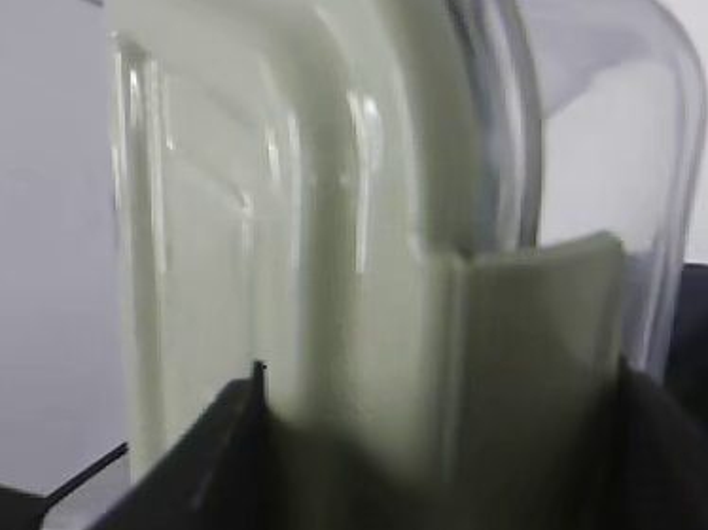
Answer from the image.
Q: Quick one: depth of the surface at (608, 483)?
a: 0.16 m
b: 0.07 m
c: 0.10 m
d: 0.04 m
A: c
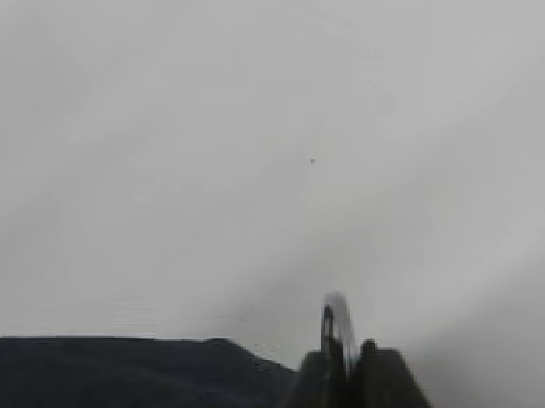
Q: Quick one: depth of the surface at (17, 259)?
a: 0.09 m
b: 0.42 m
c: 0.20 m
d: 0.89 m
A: b
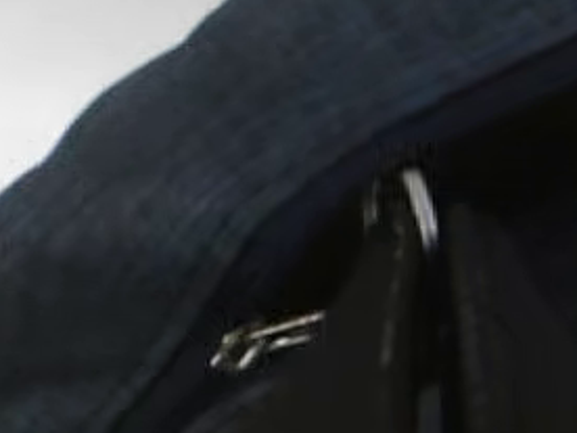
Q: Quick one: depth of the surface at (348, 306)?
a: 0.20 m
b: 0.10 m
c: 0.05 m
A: b
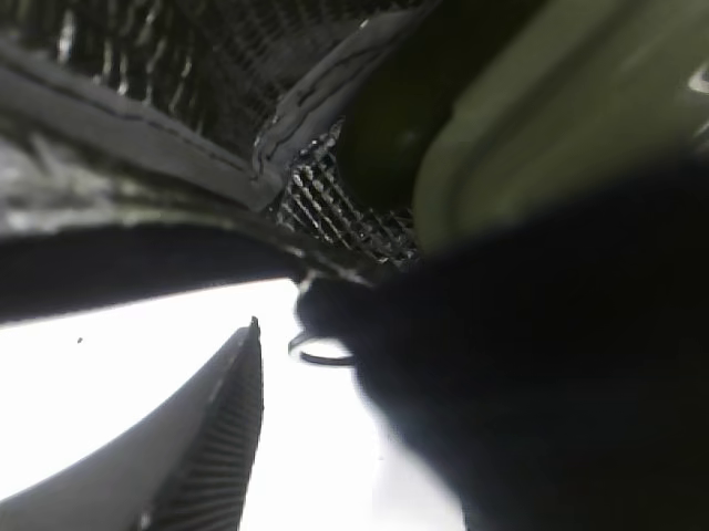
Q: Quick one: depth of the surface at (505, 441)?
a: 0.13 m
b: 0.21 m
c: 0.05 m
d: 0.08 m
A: d
